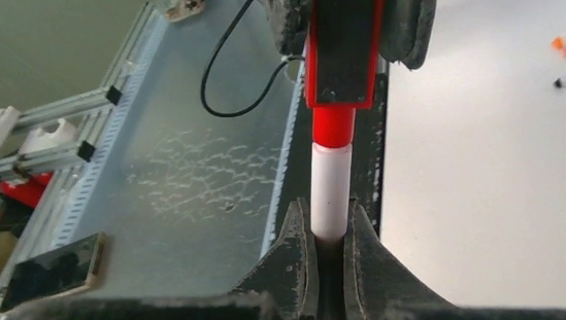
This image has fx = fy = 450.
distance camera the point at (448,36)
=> 52.8 cm
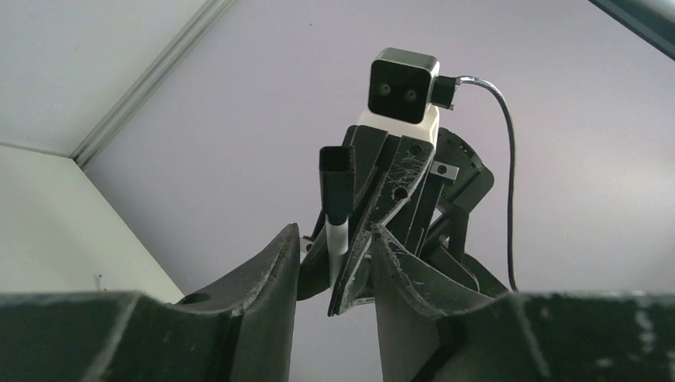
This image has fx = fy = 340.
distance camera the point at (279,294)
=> 9.8 cm
